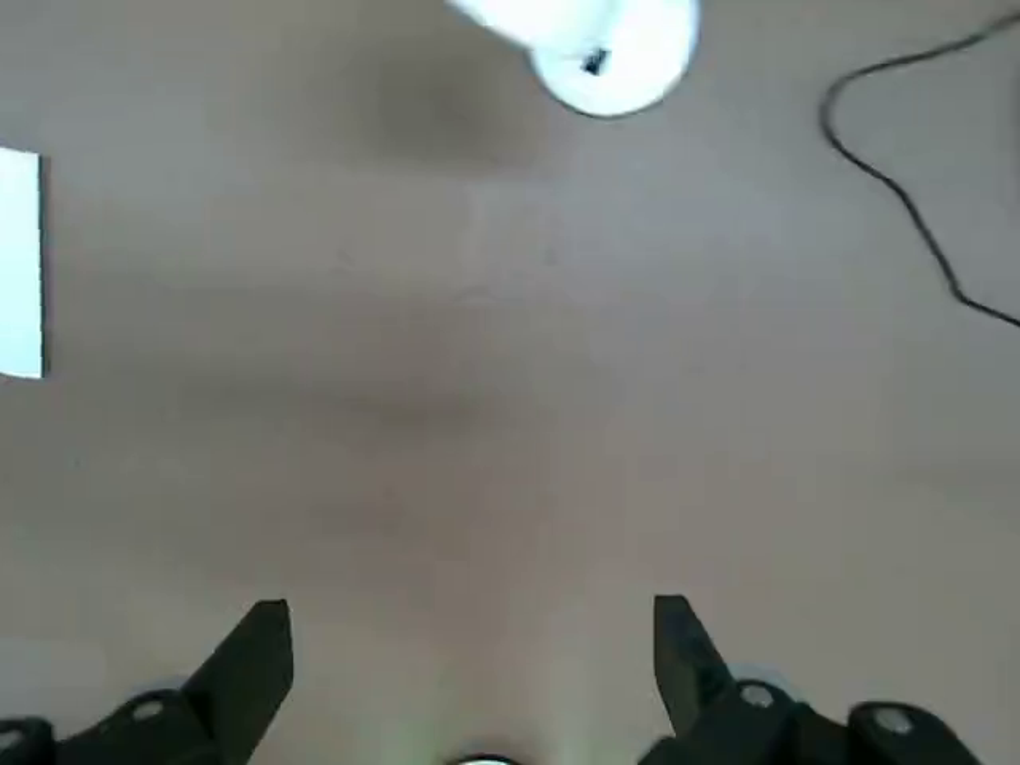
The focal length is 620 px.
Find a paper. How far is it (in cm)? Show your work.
Location: (21, 263)
Edge pixels: (23, 150), (23, 378)
Size in the image = 378 − 150 = 228 px
True size ≈ 21.7 cm
Distance = focal length × true size / size in the image = 620 × 21.7 / 228 = 59.0 cm
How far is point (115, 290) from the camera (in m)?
0.59
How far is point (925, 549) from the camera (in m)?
0.59
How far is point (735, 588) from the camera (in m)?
0.61
